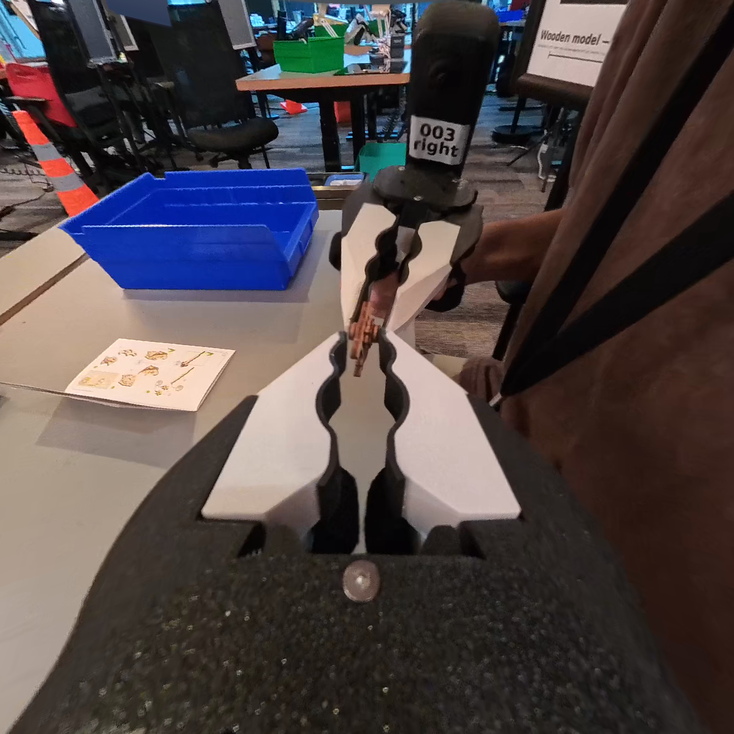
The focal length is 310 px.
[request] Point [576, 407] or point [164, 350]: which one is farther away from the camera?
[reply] point [164, 350]
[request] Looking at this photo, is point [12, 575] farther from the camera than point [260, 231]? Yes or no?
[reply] no
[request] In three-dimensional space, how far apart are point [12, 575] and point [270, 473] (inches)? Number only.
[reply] 12.4
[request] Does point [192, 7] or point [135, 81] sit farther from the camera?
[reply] point [135, 81]
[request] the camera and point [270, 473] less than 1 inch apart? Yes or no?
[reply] no
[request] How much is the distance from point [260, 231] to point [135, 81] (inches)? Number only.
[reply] 142.5
